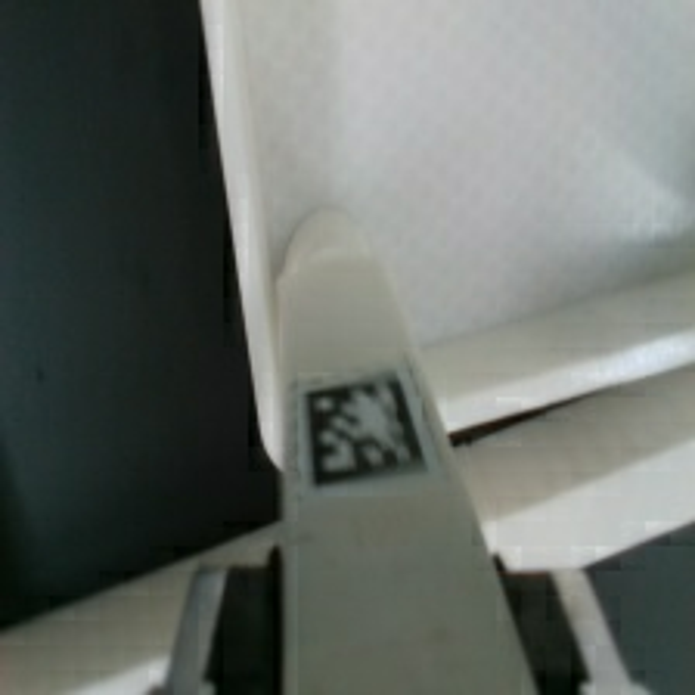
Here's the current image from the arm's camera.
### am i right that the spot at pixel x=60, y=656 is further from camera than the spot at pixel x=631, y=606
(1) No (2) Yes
(1)

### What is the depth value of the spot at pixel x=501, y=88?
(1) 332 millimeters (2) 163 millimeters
(2)

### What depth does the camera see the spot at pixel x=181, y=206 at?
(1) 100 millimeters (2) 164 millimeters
(2)

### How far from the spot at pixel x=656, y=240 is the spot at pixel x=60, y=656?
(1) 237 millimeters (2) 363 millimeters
(1)

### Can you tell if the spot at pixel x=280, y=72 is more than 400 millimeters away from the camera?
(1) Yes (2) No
(2)

